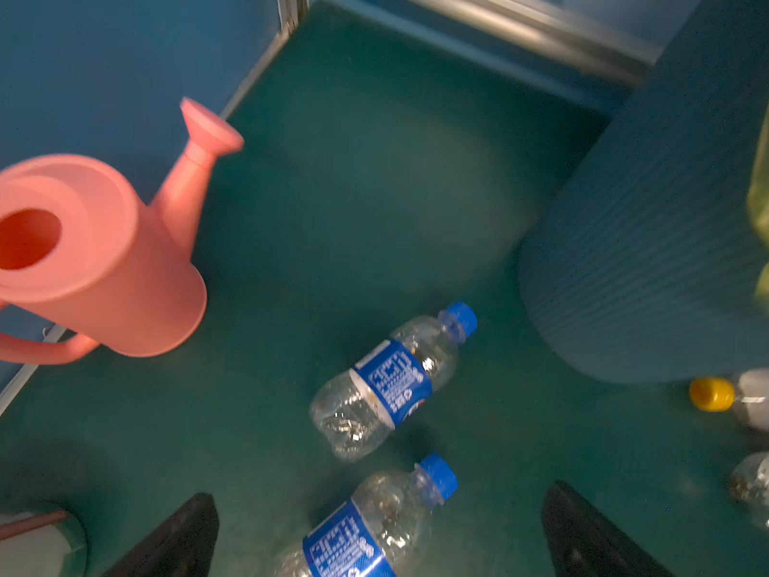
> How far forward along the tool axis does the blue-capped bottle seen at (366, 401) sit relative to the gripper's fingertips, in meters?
0.126 m
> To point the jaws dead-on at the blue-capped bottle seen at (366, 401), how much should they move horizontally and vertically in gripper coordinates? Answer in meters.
left by 0.004 m; down by 0.070 m
